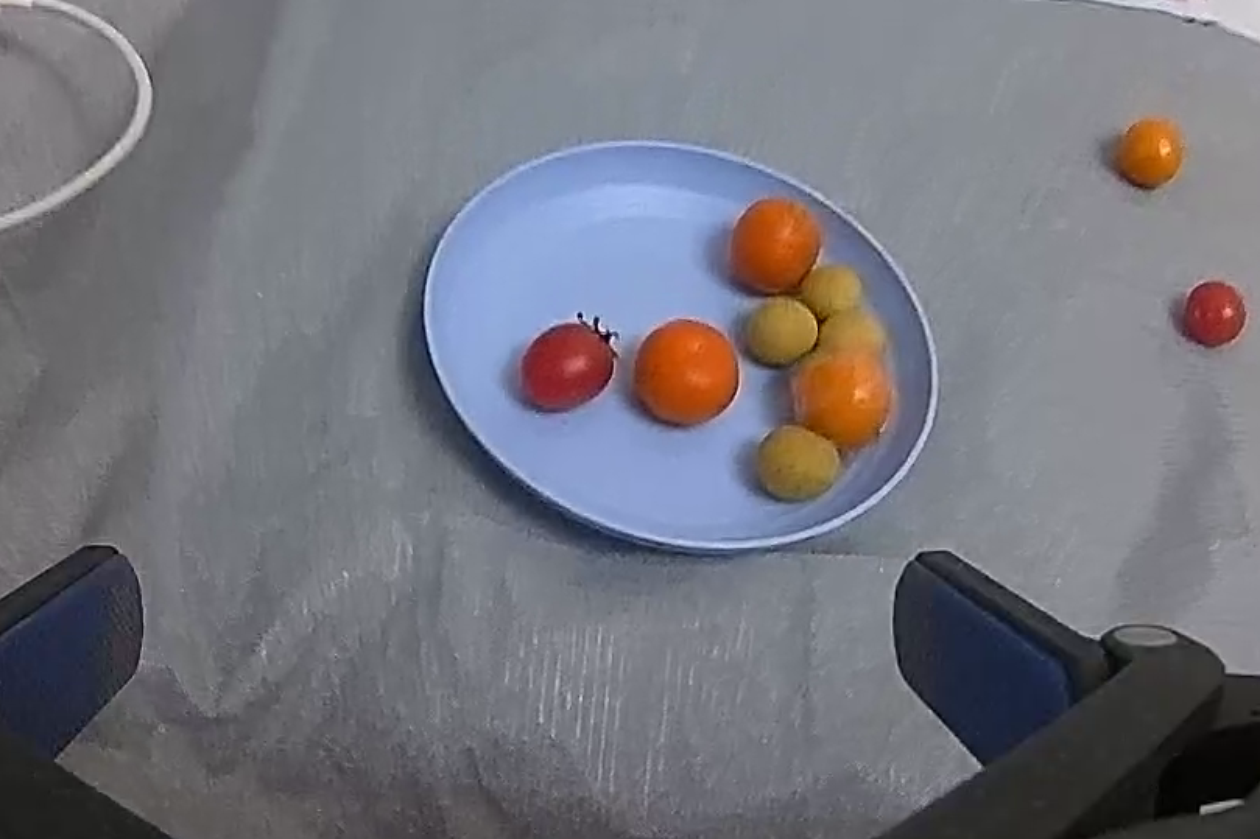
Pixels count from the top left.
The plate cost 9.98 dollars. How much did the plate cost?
9.98 dollars

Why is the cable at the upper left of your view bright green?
The cable at the upper left is actually white, not bright green.

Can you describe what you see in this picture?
A light blue plate holding small red, orange and yellowish-green round fruits sits on a grey cloth, with two more small round fruits to its right, a white cable at the upper left and your gripper's fingers at the lower edges.

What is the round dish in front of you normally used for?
It is normally used for holding or serving food.

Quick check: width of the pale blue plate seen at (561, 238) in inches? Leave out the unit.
7.7

